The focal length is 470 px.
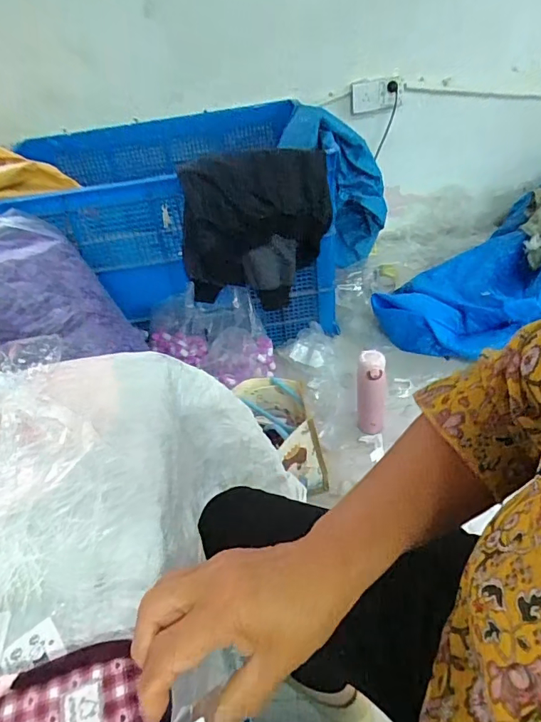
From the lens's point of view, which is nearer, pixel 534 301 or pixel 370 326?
pixel 534 301

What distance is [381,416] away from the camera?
1133 millimetres

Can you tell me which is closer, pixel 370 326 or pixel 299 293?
pixel 299 293

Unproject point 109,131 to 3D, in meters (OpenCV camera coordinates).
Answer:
(-0.490, -0.700, 1.448)

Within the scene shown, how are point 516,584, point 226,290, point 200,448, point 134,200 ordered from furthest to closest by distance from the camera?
point 226,290 → point 134,200 → point 200,448 → point 516,584

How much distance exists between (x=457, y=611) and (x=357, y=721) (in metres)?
0.53

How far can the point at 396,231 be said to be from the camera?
70.49 inches

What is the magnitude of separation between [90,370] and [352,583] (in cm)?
40.4

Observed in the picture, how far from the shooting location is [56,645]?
0.35 m

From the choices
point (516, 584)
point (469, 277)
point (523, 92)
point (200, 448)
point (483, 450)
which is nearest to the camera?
point (516, 584)

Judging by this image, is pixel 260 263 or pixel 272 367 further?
pixel 272 367

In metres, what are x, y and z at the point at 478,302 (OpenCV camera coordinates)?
(0.561, -0.156, 1.280)

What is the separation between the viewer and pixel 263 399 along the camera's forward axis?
40.43 inches

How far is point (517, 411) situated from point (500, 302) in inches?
40.77

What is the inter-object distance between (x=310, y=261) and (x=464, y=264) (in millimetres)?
567

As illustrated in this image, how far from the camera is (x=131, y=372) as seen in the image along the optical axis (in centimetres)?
57.6

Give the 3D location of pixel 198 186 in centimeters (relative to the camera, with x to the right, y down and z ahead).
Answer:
(-15.3, -37.0, 100.8)

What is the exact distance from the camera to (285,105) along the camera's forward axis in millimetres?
1404

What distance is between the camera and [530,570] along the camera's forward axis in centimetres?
22.6

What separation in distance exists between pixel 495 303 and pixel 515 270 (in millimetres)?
239

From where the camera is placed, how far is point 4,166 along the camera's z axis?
41.10 inches

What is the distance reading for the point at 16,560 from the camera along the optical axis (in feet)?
1.27

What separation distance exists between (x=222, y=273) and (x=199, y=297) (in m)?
0.10
